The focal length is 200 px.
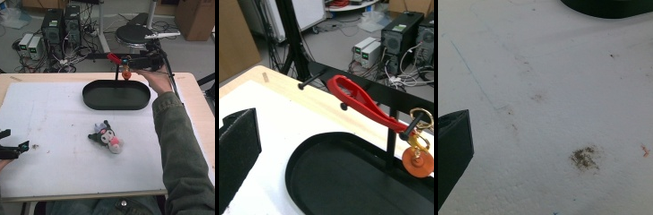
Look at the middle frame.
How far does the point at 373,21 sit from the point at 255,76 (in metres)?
2.071

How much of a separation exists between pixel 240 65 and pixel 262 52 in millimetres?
374

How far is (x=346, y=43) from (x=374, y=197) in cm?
197.3

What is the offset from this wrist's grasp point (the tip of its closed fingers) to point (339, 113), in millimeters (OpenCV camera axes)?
(19, 7, 348)

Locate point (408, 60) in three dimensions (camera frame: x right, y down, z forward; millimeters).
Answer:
(665, -382, 1560)

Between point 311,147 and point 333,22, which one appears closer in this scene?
point 311,147

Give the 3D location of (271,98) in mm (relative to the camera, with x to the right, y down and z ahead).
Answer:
(-147, -23, 525)

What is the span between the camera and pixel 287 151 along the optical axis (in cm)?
38.7

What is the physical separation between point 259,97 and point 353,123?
272 millimetres

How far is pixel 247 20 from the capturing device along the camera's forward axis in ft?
7.480

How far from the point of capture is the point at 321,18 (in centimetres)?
245.2

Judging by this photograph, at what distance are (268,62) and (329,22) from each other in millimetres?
1085

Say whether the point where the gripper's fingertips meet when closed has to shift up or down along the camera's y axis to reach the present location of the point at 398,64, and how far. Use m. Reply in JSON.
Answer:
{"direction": "up", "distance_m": 0.339}

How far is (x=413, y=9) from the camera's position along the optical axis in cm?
222.8

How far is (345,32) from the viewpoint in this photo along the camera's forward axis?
2293 mm

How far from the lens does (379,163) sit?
0.341 m

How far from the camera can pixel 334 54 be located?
76.66 inches

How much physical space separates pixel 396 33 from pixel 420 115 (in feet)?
4.474

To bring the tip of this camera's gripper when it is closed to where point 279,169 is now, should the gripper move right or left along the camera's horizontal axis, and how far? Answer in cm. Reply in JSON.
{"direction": "left", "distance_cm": 9.8}

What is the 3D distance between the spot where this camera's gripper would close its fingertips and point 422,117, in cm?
10.6

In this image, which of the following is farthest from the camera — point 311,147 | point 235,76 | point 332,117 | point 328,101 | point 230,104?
point 235,76

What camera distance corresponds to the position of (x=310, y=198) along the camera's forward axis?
12.46 inches

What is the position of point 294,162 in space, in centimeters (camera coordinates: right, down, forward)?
(-5.8, 10.1, 35.8)

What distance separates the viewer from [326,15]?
2.598 metres

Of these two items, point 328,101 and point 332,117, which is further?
point 328,101

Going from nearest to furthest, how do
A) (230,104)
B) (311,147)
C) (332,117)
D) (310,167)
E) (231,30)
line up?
1. (310,167)
2. (311,147)
3. (332,117)
4. (230,104)
5. (231,30)

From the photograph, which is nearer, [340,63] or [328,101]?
[328,101]
